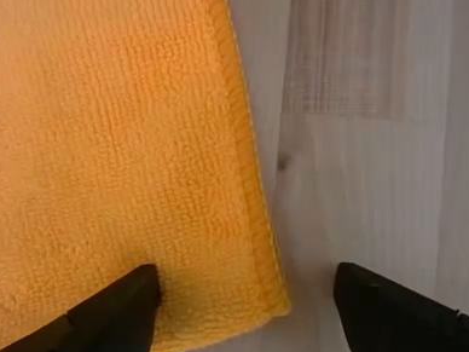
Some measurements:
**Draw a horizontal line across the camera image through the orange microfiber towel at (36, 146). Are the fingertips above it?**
No

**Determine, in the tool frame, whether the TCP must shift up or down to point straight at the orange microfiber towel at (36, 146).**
Up

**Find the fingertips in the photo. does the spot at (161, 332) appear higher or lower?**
Lower

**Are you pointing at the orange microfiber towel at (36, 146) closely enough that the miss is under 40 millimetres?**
No

